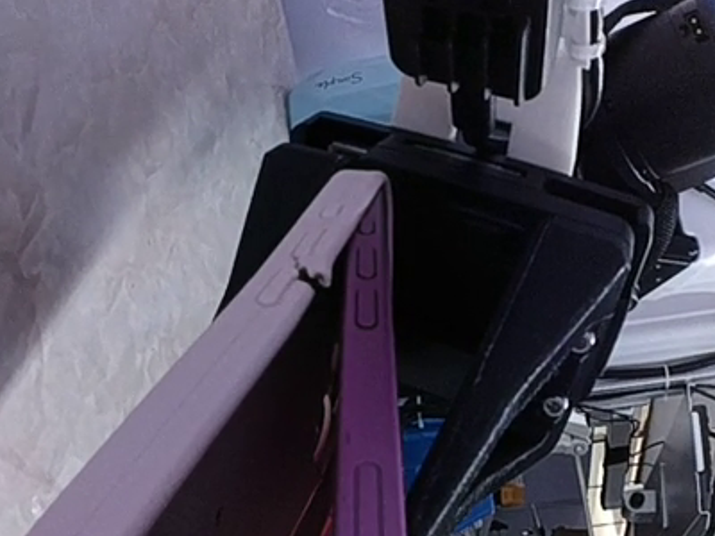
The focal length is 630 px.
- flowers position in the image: Flowers not found.
- the spot at pixel 576,524 distance from lens (centimetres): 356.7
- est. distance the pink phone case @ 126,522 to the spot at pixel 370,9 (centimetres): 57.0
- the spot at pixel 680,177 depth from viewpoint (centimetres): 20.0
